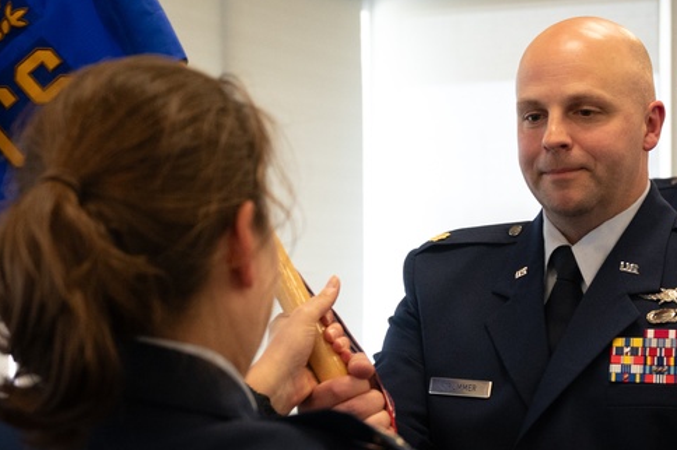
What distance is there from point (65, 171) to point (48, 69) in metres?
0.86

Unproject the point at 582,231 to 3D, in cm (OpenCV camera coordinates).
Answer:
(34, 1, 199)

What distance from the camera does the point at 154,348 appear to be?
3.43 ft

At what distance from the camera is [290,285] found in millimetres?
1643

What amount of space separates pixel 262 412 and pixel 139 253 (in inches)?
13.4

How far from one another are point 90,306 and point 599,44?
3.79 ft

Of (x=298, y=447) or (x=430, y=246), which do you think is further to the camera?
(x=430, y=246)

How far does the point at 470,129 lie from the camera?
6.88 m

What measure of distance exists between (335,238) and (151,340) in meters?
5.45

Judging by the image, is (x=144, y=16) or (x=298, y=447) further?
(x=144, y=16)

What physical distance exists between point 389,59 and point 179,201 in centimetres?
607

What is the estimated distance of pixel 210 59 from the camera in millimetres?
5637

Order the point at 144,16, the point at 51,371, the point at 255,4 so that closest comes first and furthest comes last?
1. the point at 51,371
2. the point at 144,16
3. the point at 255,4

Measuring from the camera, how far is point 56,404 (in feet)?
3.23

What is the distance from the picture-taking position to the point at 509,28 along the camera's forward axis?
6.81 metres

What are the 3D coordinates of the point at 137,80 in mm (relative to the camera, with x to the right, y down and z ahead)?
(-150, -108, 1071)

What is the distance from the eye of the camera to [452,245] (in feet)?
7.13

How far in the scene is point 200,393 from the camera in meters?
1.05

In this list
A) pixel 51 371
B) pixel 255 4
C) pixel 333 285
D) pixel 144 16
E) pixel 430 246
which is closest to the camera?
pixel 51 371

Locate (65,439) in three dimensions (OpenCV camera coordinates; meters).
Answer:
(-0.19, 0.15, 0.99)

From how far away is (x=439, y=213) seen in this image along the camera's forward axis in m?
6.89

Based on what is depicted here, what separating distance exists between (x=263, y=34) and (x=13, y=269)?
5108 millimetres

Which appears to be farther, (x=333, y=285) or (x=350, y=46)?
(x=350, y=46)
